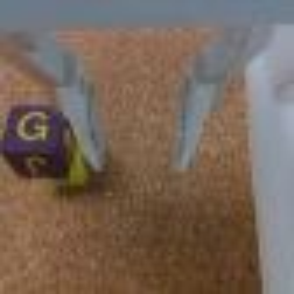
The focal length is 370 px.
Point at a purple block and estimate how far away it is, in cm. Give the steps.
Pixel: (33, 145)
Endpoints: (36, 106), (36, 176)
Size in pixels = 176 - 106 = 70 px
True size: about 4.5 cm
Depth = focal length * true size / size in pixels = 370 * 4.5 / 70 = 23.8 cm
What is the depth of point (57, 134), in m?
0.22
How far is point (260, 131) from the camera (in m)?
0.20
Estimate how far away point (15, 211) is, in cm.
27.4
